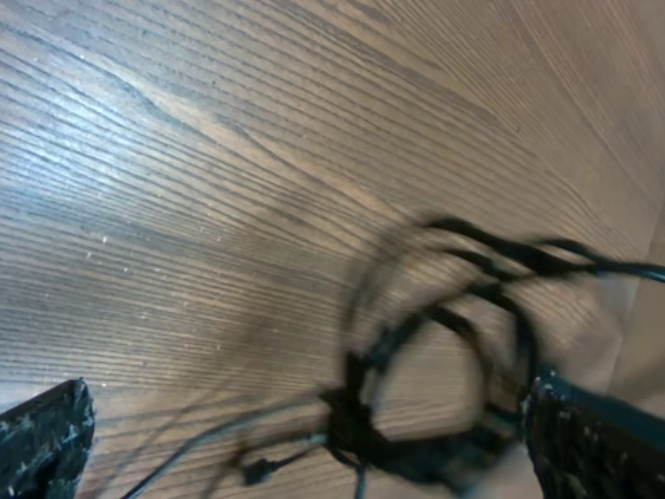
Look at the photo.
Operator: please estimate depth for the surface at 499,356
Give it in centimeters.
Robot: Looks like 52.8 centimeters.
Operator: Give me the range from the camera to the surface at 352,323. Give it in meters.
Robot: It's 0.357 meters away.
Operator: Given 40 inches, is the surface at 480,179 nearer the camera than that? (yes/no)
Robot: Yes.
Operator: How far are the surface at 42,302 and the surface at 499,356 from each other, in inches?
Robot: The distance is about 18.5 inches.
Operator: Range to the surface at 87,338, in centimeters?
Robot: Roughly 23.0 centimeters.
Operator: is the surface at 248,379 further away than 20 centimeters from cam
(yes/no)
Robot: Yes.
